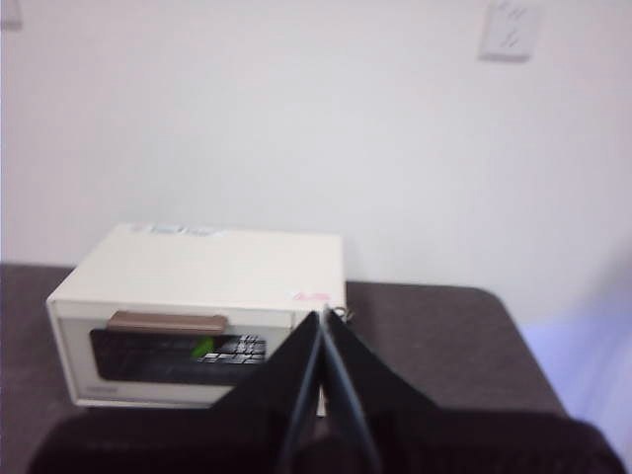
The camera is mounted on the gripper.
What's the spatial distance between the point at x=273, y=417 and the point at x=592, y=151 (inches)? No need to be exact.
36 inches.

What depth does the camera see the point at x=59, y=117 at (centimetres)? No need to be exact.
80 centimetres.

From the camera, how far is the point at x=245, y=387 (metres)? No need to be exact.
0.09 metres.

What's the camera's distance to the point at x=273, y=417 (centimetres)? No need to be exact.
6 centimetres.

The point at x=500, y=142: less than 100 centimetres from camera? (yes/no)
Yes.

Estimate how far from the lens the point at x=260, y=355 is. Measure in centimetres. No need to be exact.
57 centimetres.

